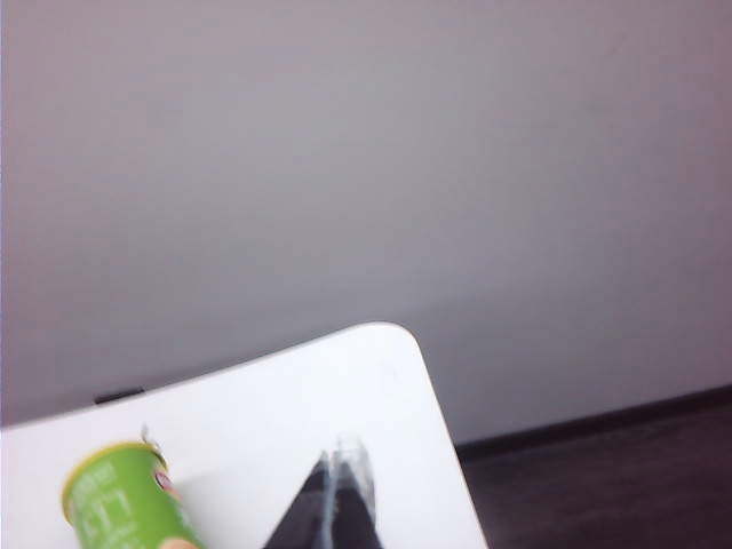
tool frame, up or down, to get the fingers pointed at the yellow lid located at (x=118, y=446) Down.
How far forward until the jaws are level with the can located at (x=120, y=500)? 14.0 centimeters.
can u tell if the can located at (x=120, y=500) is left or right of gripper Left.
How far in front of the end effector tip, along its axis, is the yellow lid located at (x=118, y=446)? 18.5 centimeters.
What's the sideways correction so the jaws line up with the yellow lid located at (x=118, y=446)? 17.5 centimeters to the left.
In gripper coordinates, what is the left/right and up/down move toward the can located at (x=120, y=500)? 15.3 centimeters to the left, 21.2 centimeters down.
